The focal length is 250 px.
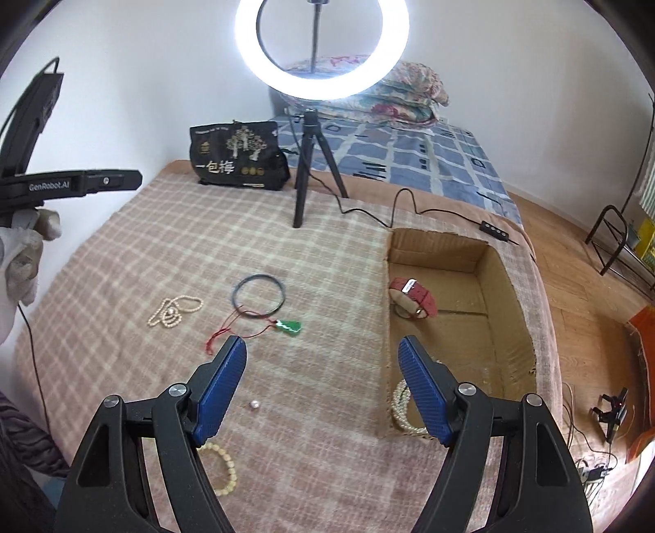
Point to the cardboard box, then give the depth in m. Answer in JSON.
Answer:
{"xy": [501, 287], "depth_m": 0.277}

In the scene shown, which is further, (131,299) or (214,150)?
(214,150)

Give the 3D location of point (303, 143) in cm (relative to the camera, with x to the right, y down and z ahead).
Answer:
(-3.1, -21.3, 37.9)

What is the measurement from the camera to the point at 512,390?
0.206 metres

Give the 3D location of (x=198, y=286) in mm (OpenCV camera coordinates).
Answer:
(-179, 20, 334)

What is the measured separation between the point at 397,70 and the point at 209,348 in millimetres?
1091

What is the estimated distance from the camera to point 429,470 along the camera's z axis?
179 millimetres

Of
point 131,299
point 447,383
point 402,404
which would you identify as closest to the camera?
point 447,383

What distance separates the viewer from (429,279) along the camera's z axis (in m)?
0.342

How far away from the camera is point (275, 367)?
0.261 meters

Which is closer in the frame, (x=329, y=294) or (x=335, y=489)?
(x=335, y=489)

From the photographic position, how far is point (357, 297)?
0.327 m

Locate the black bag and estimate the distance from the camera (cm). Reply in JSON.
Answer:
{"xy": [237, 158], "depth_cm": 47.7}

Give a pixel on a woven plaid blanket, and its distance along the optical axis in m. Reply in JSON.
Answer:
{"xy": [327, 254], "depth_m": 0.380}

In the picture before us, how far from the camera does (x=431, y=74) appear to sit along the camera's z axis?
712 mm

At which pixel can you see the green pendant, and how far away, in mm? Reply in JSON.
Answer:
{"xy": [289, 326], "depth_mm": 294}

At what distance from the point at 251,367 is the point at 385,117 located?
1.074m

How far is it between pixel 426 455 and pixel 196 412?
240mm

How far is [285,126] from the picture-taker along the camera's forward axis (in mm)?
906

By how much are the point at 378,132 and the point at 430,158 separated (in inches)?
10.30

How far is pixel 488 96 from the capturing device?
3.107ft
